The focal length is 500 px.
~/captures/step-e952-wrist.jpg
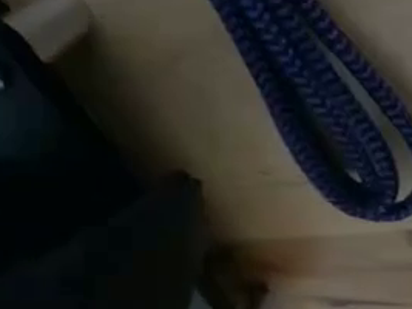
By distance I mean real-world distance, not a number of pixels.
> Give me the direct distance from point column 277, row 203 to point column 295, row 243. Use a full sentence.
Point column 277, row 203 and point column 295, row 243 sit about 0.015 m from each other.
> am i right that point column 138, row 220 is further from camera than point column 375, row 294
no
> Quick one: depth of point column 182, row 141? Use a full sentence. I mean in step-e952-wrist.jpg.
Along the camera's viewing axis, point column 182, row 141 is 0.117 m out.
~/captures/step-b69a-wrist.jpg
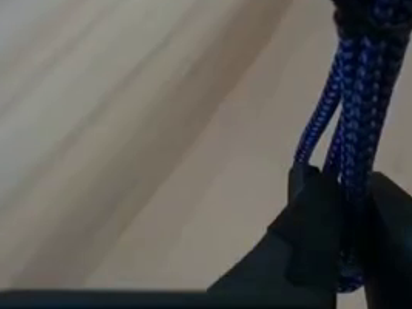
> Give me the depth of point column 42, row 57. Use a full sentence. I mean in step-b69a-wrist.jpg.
The camera's distance to point column 42, row 57 comes out to 0.286 m.
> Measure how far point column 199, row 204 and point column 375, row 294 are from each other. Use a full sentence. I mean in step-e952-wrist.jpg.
In the real scene, point column 199, row 204 and point column 375, row 294 are separated by 0.056 m, point to point.
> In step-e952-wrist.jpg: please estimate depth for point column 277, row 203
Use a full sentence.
The camera depth at point column 277, row 203 is 0.117 m.
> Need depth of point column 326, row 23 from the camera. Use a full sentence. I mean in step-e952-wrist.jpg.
Point column 326, row 23 lies at roughly 0.078 m from the camera.
